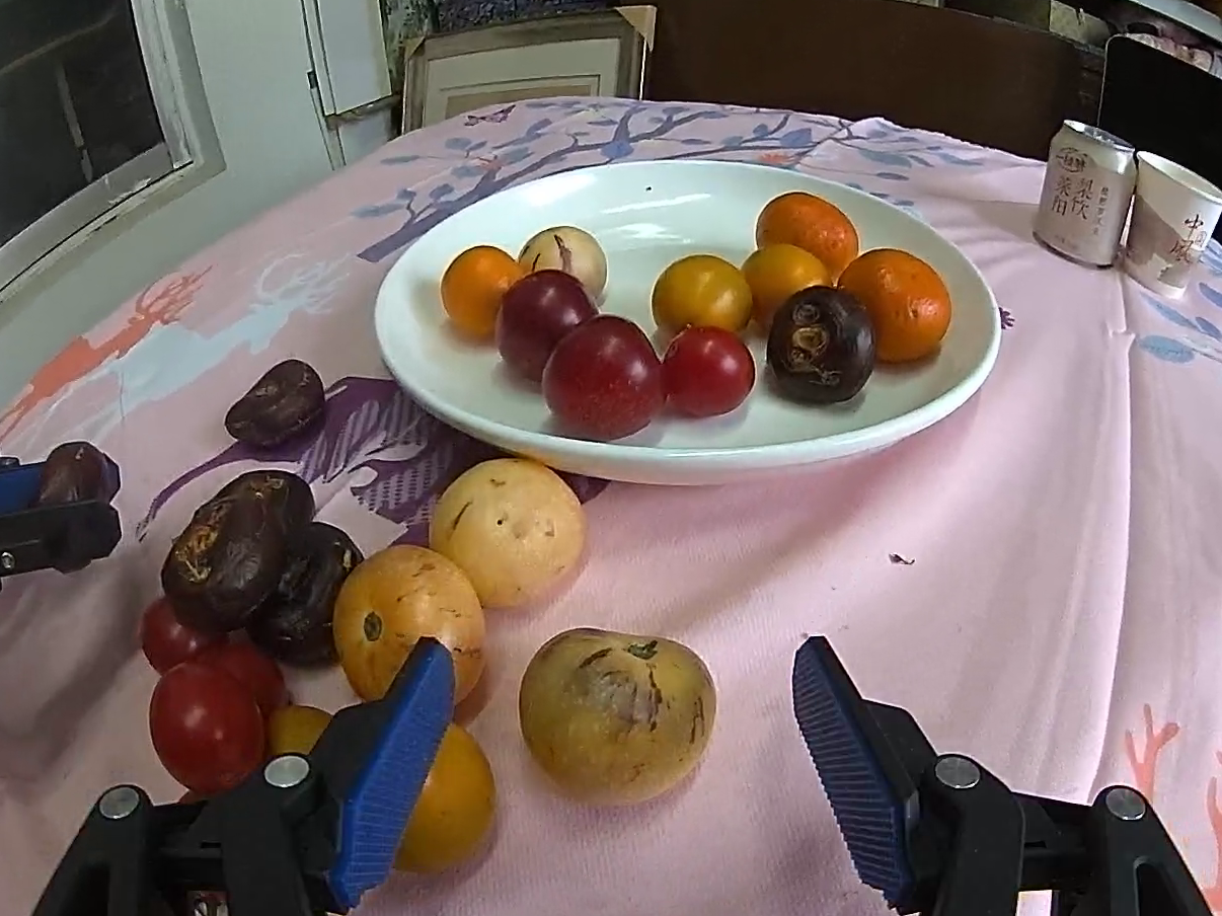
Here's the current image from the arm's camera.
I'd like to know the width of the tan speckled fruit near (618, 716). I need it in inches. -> 1.6
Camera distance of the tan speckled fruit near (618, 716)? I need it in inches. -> 4.4
